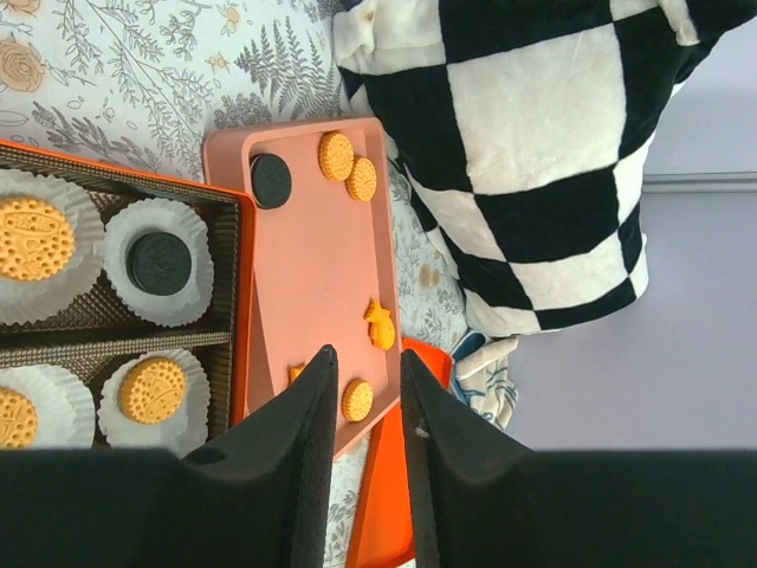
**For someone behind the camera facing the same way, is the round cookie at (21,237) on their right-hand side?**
no

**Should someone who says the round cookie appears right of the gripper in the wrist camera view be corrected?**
yes

